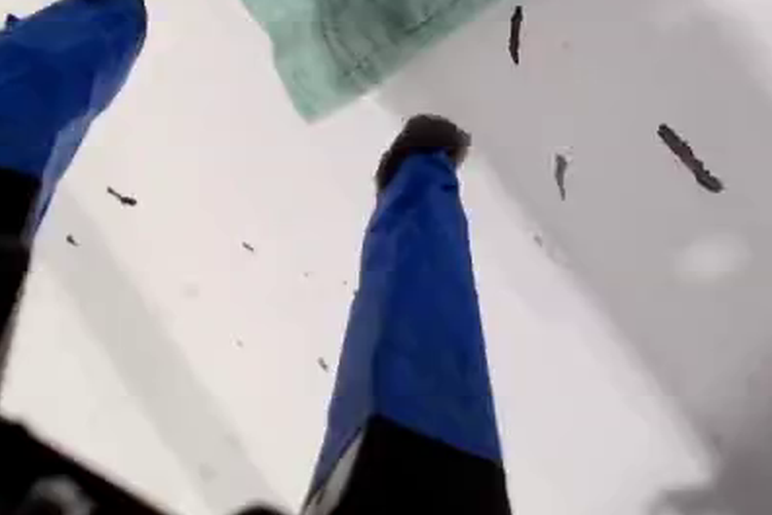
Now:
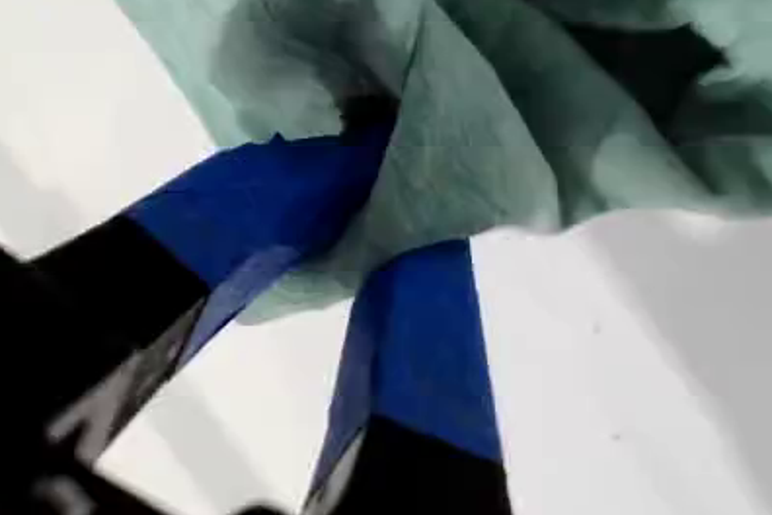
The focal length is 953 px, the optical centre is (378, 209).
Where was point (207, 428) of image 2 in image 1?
out of view
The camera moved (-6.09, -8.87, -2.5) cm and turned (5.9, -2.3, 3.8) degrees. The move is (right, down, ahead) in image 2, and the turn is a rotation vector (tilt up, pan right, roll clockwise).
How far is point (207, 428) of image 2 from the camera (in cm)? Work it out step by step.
Same point in image 1: out of view, so can't triangulate
Depth ≈ 31.8 cm
